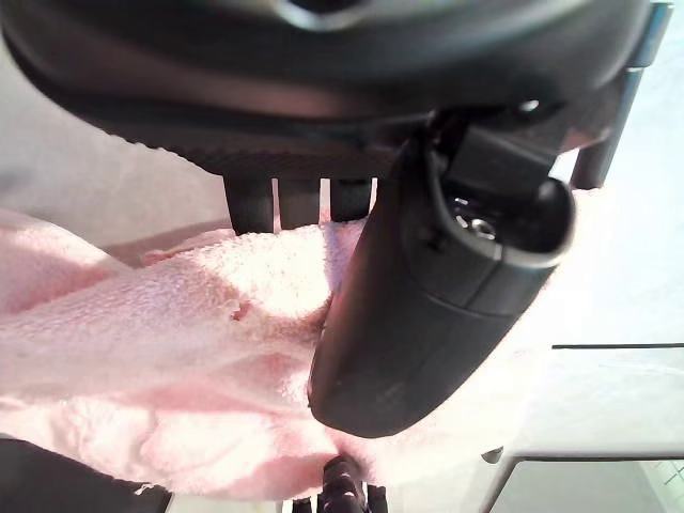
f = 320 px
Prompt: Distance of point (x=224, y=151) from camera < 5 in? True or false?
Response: True.

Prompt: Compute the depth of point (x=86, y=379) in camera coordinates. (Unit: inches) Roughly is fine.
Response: I'd estimate 5 in.

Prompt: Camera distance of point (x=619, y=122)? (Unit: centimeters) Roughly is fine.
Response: About 11 cm.

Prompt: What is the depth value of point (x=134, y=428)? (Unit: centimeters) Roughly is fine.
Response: Maybe 17 cm.

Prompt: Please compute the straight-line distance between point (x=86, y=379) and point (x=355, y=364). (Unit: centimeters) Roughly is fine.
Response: Straight line: 13 cm.

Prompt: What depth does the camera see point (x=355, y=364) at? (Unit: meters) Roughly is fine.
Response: It's about 0.09 m away.

